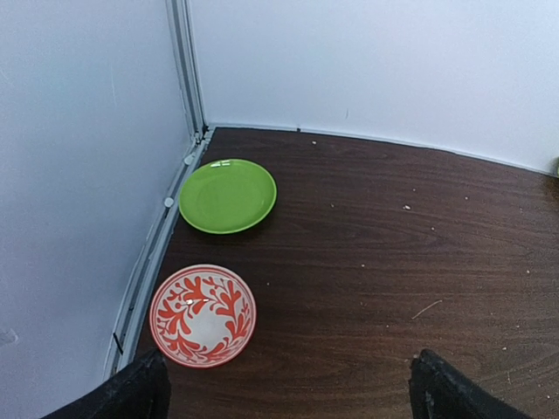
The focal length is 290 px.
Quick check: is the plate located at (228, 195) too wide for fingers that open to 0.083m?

Yep.

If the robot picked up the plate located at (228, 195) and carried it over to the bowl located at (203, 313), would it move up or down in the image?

Down.

